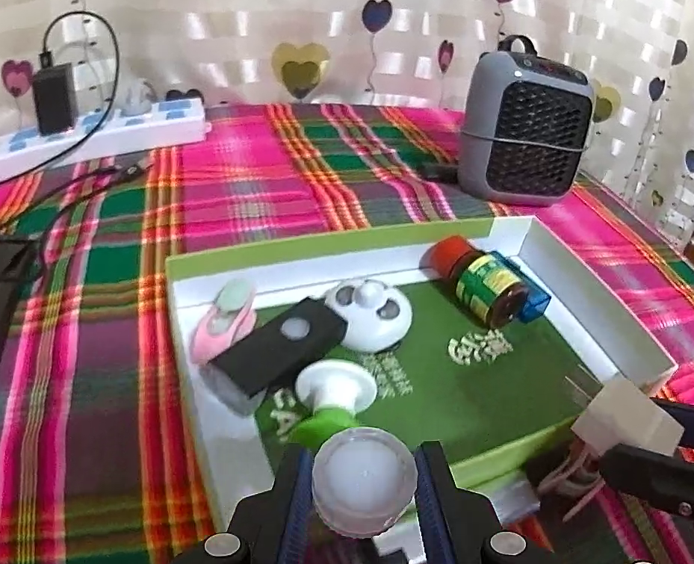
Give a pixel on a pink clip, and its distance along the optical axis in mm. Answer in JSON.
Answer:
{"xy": [225, 322], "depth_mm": 207}

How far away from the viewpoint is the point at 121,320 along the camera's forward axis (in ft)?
0.748

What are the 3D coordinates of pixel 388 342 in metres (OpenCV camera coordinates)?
(0.020, 0.030, 0.225)

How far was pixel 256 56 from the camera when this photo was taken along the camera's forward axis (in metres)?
0.483

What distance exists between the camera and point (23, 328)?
215mm

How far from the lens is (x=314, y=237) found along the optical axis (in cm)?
24.5

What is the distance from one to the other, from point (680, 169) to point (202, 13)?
89.2 cm

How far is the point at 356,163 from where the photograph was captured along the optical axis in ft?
1.354

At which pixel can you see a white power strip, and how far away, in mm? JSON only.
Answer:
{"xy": [95, 145], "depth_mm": 378}

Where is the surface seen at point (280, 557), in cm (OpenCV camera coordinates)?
(-1.2, 4.9, 7.1)

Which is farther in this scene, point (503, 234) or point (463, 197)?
point (463, 197)

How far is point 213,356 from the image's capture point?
0.188 m

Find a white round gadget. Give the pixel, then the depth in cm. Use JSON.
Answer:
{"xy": [369, 316], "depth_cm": 22.5}

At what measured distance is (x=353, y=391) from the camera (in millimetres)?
179

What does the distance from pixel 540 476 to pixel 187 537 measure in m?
0.149

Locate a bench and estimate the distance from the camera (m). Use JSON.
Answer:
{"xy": [75, 308], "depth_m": 0.229}

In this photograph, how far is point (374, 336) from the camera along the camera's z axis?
8.78 inches

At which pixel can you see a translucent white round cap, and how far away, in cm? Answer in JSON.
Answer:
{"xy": [363, 488], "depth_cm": 10.4}

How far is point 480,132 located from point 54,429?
1.130 feet

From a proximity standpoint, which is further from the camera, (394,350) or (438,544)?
(394,350)

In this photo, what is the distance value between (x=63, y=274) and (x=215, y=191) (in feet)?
0.440

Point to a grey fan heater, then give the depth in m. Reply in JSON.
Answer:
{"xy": [527, 128], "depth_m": 0.334}

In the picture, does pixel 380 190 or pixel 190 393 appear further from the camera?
pixel 380 190
